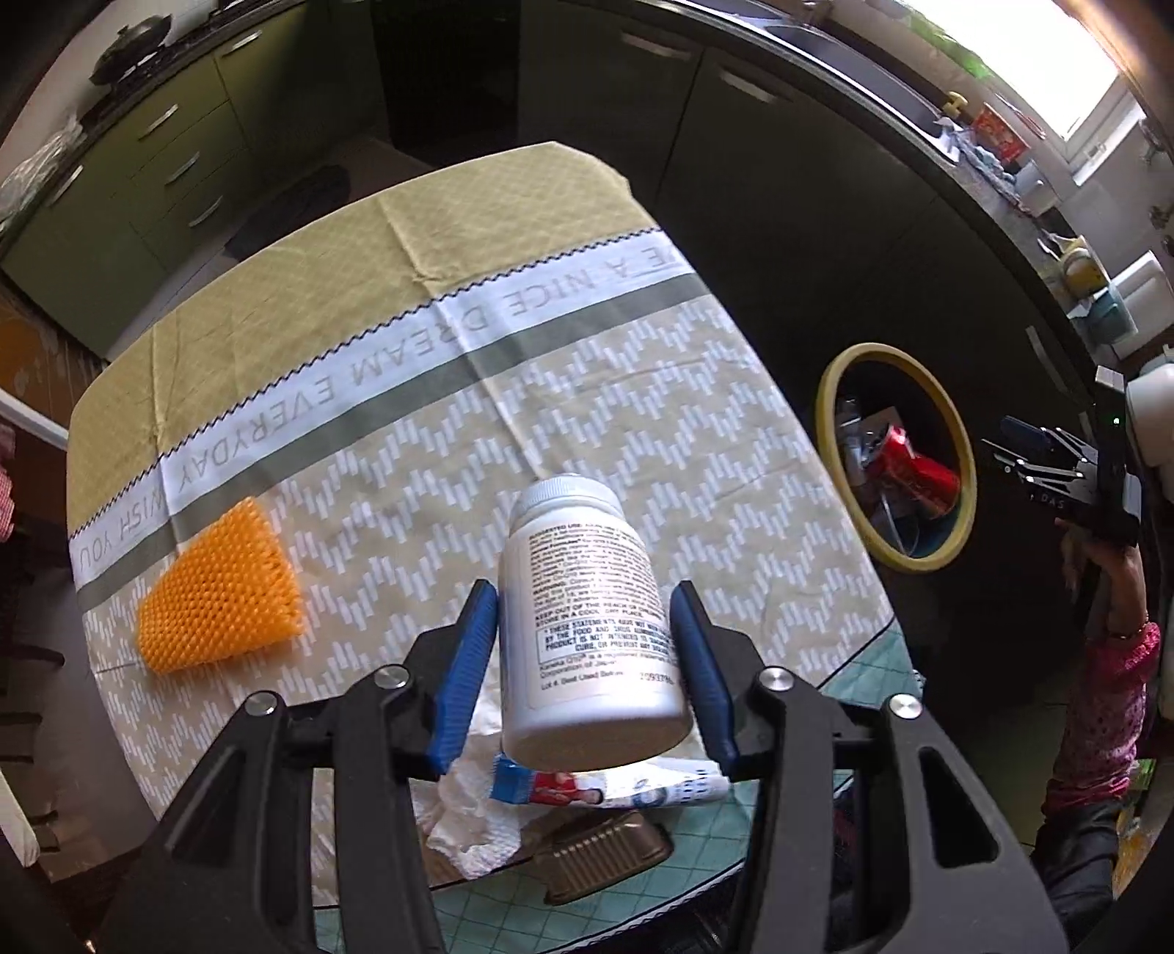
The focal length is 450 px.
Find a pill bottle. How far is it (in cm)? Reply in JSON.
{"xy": [593, 690], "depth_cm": 8.1}
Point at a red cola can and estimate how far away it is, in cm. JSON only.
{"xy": [919, 475], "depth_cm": 35.8}
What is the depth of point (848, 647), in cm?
24.8
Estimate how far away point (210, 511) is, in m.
0.224
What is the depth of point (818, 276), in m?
0.654
